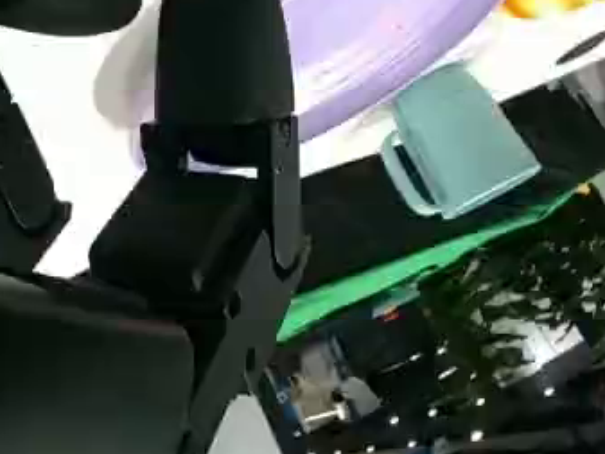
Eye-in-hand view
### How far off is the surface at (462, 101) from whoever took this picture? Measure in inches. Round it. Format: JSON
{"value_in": 21}

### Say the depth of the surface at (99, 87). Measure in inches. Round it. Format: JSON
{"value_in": 11}

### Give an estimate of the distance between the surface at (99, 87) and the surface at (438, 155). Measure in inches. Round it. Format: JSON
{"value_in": 12}

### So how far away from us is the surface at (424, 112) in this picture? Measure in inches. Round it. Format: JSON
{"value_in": 21}

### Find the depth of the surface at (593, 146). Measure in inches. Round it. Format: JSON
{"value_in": 46}

